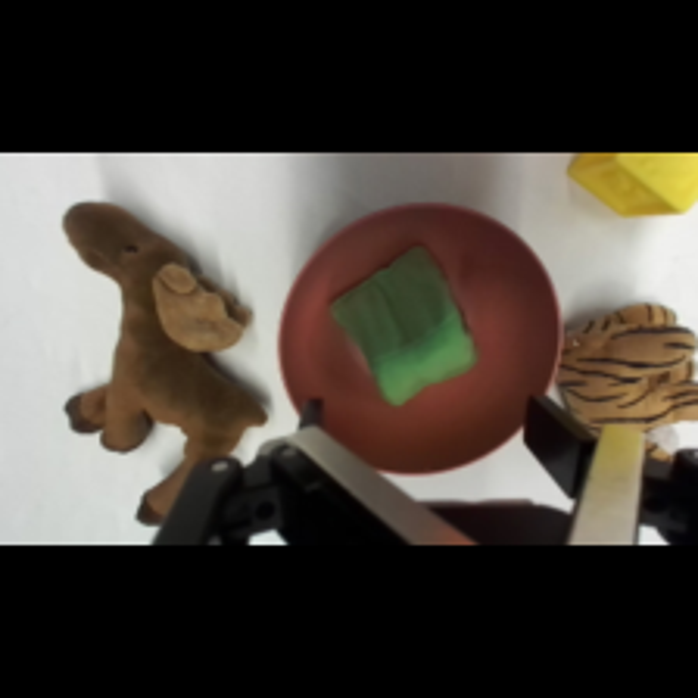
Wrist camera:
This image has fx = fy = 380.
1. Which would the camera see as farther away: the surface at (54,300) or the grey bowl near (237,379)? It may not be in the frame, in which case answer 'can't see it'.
can't see it
2. Is a pink bowl in the frame?
yep
